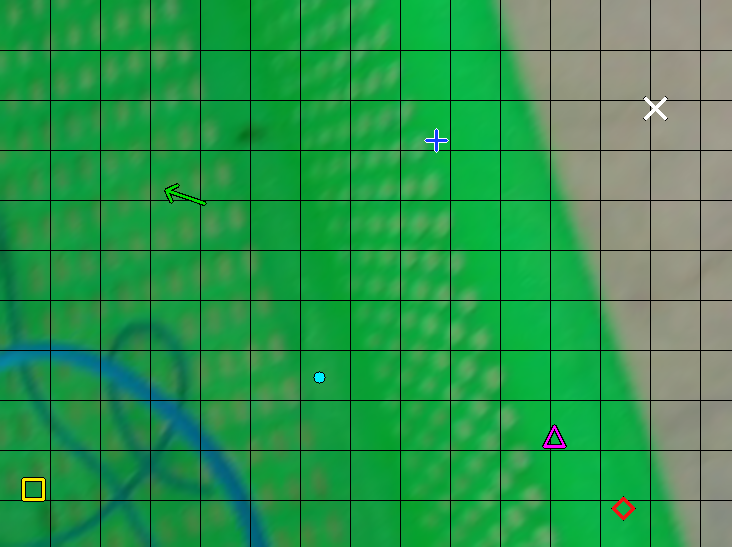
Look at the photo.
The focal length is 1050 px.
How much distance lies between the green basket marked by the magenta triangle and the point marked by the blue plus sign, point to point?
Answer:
Around 54 millimetres.
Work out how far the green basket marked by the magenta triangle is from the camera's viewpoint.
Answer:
The depth is 172 millimetres.
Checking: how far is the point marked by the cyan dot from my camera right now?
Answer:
It's roughly 257 millimetres from the lens.
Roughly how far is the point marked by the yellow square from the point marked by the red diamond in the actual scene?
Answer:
Around 149 millimetres, point to point.
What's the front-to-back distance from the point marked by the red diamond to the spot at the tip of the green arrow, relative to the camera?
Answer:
About 99 millimetres.
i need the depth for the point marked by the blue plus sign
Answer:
Roughly 184 millimetres from the viewpoint.
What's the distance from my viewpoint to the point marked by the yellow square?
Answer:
Estimated at 249 millimetres.
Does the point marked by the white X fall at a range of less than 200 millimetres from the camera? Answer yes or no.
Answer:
No.
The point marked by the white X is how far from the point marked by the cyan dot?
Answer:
Roughly 114 millimetres.
